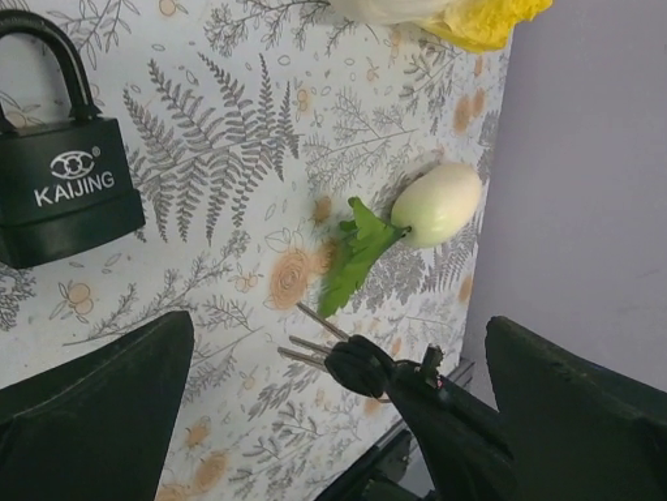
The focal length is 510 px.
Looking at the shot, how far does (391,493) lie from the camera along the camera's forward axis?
20.76 inches

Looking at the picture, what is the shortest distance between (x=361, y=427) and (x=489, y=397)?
1.059 ft

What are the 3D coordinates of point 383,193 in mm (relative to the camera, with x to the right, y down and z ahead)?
(43, -48, 440)

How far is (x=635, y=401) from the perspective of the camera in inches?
3.21

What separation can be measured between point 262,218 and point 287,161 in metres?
0.04

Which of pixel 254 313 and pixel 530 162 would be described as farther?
pixel 530 162

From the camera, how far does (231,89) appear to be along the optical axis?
0.924ft

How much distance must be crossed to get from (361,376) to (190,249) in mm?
122

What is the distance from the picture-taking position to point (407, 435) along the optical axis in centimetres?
60.5

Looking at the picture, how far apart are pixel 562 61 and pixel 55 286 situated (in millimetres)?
584

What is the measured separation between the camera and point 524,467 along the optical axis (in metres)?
0.11

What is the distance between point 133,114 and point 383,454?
46.3cm

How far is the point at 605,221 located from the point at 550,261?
82 mm

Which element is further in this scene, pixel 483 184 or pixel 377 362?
pixel 483 184

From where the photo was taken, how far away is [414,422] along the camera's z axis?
19.9cm

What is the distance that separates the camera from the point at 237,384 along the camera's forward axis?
1.132ft

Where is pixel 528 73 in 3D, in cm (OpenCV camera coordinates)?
(23.6, -21.3, 61.6)

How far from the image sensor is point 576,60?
23.01 inches

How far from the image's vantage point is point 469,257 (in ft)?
2.13

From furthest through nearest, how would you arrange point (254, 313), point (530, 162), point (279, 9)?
1. point (530, 162)
2. point (254, 313)
3. point (279, 9)

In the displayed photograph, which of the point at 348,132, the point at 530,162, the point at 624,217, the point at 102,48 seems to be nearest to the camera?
the point at 102,48

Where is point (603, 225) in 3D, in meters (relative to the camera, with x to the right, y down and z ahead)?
(0.325, -0.030, 0.606)
